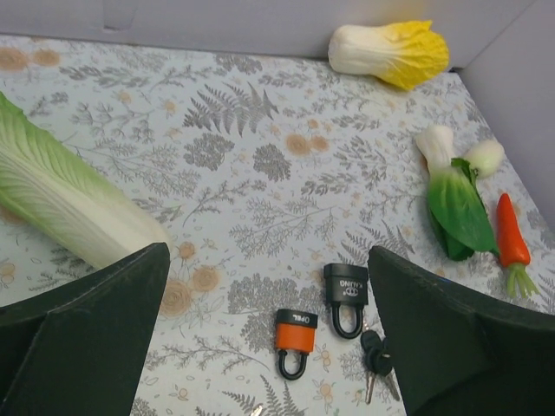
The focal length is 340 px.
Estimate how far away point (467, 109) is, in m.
0.743
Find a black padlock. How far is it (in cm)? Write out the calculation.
Position in the image: (345, 279)
Endpoints: (346, 264), (346, 338)
Size in the image = 338 - 264 = 74 px
Physical size ≈ 8.7 cm
Depth = focal length · physical size / size in the image = 340 · 8.7 / 74 = 40.0 cm
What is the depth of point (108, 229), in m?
0.299
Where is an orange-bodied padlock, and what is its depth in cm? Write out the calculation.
Position in the image: (296, 325)
Endpoints: (294, 379), (297, 310)
Size in the image = √((297 - 294)² + (379 - 310)²) = 69 px
Physical size ≈ 7.2 cm
Depth = focal length · physical size / size in the image = 340 · 7.2 / 69 = 35.5 cm
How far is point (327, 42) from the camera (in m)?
0.618
